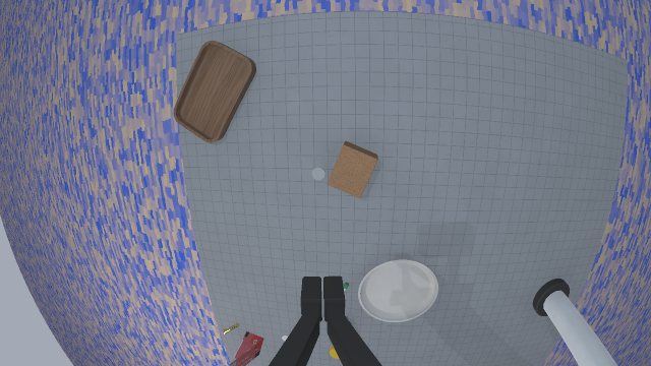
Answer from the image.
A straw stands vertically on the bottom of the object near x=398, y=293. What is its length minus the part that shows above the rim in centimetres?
1.2 cm
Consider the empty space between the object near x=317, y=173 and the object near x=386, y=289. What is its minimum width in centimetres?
17.1 cm
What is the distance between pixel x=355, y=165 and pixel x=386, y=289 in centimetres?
24.3 cm
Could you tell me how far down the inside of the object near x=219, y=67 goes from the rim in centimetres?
1.4 cm
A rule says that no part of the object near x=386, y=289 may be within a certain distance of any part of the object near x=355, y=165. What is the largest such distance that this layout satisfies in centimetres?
12.7 cm
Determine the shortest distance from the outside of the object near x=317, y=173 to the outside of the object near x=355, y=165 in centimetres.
0.8 cm
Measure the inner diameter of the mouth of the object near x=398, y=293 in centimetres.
13.6 cm
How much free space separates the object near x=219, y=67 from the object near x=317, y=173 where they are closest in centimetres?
15.5 cm
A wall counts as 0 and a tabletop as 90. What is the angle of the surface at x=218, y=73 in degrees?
90 deg
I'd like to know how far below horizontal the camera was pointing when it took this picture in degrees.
72 deg
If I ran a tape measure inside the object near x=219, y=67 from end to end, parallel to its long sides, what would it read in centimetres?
14.0 cm
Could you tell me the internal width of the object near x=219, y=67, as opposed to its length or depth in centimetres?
9.2 cm
